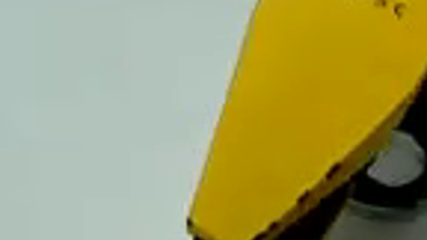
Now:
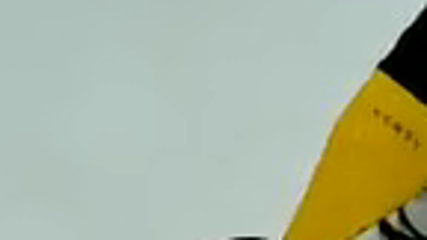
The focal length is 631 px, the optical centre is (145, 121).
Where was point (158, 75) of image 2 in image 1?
[58, 23]
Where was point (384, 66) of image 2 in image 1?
moved
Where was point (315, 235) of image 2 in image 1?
moved
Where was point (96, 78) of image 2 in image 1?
out of view
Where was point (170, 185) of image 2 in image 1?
[78, 140]
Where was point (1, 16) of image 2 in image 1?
out of view
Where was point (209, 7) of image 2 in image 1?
out of view
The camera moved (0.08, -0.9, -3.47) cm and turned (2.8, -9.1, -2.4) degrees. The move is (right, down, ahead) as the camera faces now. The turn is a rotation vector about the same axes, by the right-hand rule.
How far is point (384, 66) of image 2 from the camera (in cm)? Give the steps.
In image 1: it moved, so can't triangulate
Estimated depth ≈ 14.0 cm
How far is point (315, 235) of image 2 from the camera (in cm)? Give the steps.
In image 1: it moved, so can't triangulate
Estimated depth ≈ 14.2 cm
